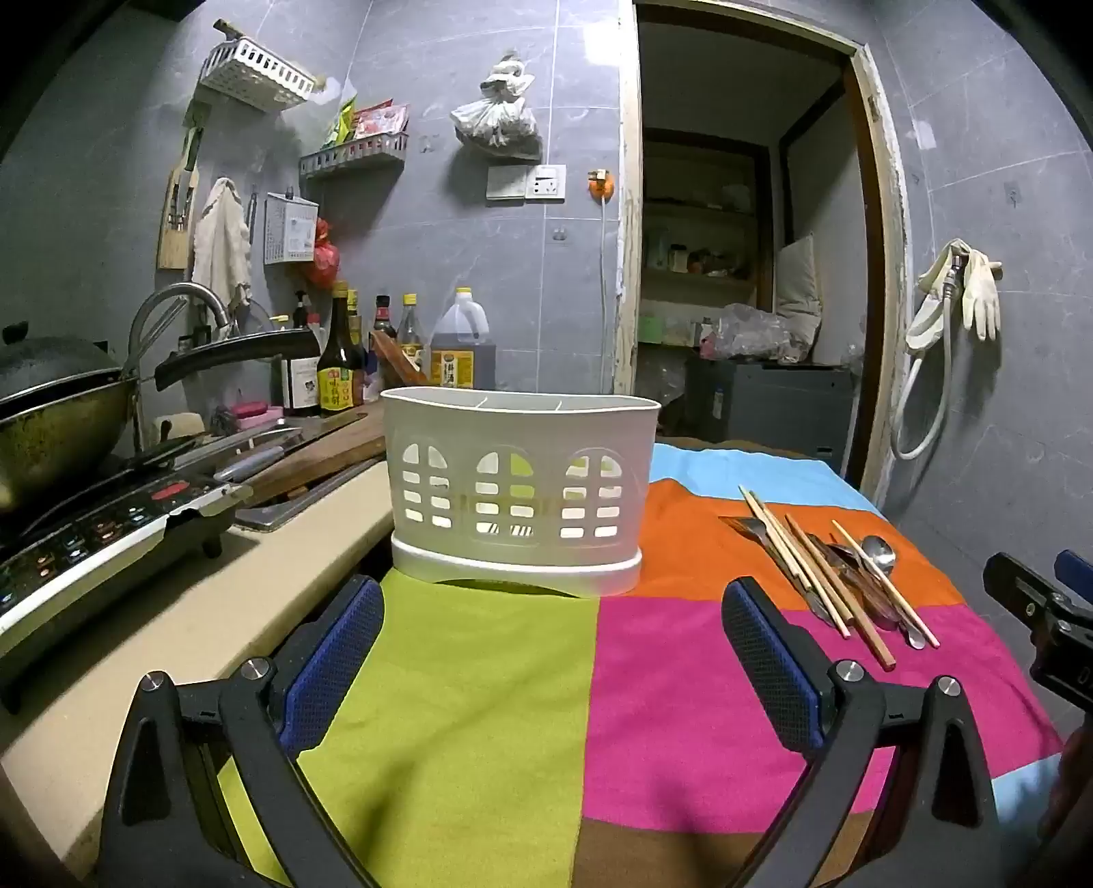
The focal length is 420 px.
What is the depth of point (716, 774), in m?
0.132
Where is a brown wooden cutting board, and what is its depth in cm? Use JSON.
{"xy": [354, 442], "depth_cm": 49.0}
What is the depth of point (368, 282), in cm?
86.6
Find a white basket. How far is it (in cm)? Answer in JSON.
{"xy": [506, 485], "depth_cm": 25.4}
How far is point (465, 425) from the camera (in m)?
0.244
